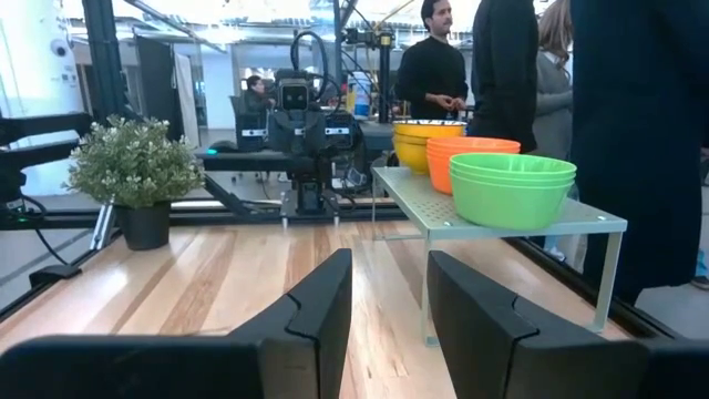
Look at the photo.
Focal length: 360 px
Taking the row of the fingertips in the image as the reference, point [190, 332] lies below it.
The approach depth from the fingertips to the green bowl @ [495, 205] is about 9.1 inches.
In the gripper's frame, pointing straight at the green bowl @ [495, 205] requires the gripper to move down.
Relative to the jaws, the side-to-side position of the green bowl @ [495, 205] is 4.9 inches to the right.
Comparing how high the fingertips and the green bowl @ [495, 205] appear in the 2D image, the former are lower.
